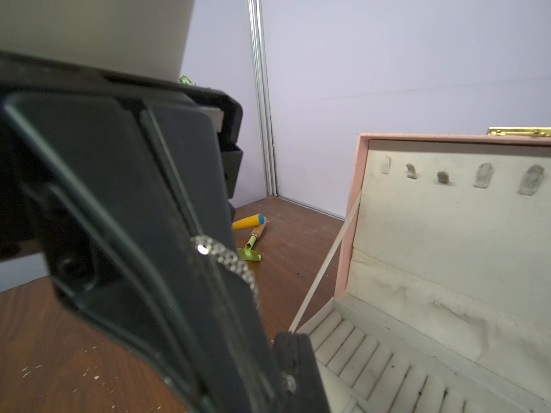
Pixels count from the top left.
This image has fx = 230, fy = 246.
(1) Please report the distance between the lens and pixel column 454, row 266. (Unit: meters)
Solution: 0.199m
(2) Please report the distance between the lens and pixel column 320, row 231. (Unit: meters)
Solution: 0.596m
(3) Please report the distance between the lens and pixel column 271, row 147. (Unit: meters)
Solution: 0.809m
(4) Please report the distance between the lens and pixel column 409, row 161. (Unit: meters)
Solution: 0.211m
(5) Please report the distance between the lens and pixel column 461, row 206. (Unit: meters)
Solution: 0.190m
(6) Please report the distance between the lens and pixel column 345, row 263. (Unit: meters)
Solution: 0.266m
